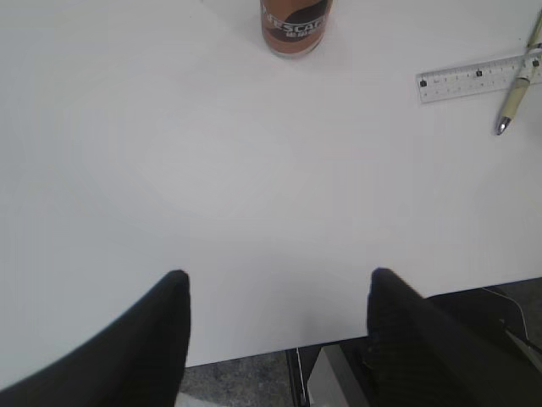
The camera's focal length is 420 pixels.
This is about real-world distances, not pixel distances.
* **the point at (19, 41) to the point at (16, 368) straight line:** 29.8 cm
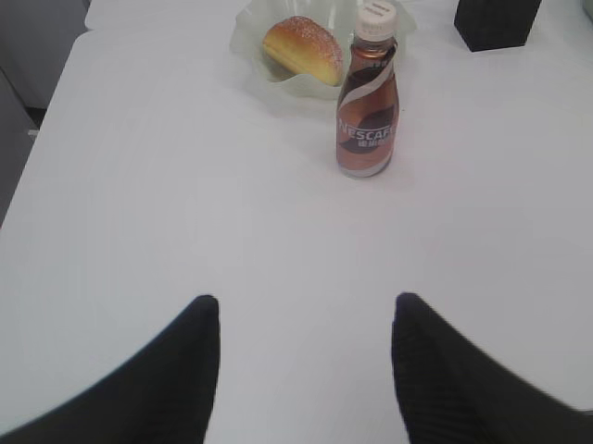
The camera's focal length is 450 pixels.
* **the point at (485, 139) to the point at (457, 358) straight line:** 45.5 cm
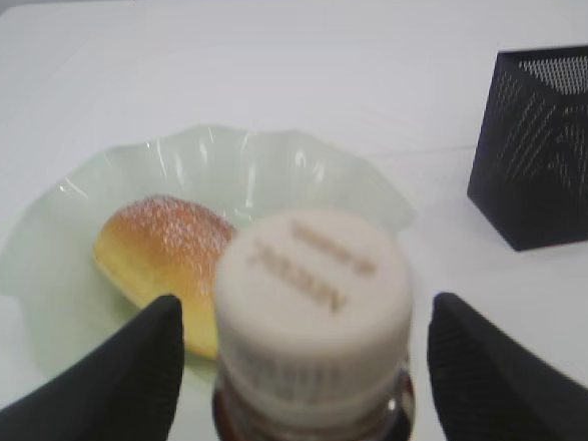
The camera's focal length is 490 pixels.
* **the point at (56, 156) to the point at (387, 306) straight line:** 45.8 cm
